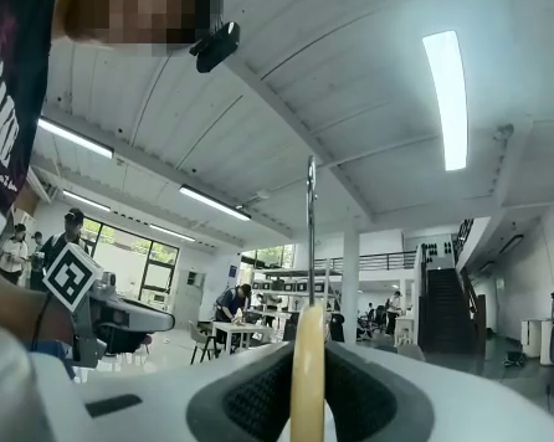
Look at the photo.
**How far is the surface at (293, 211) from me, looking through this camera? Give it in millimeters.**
3447 mm

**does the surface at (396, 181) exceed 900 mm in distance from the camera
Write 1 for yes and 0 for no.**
1

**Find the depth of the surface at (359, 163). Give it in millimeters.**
2040 mm

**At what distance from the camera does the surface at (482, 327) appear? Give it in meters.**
1.929 m

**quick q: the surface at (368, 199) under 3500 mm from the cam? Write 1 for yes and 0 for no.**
1

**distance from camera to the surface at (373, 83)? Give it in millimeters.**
1218 mm

